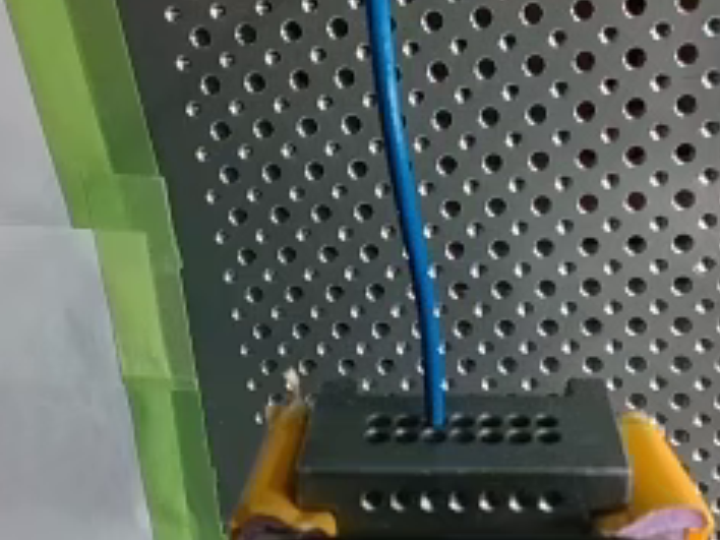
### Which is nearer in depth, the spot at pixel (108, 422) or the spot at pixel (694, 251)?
The spot at pixel (694, 251)

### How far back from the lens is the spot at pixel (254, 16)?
~15.5 inches

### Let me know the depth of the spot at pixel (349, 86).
~15.7 inches

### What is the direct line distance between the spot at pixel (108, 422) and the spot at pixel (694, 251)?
~12.5 inches

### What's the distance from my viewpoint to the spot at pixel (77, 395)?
~20.0 inches

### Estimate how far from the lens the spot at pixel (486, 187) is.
~15.8 inches

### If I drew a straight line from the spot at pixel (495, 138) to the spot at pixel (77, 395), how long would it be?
~10.6 inches

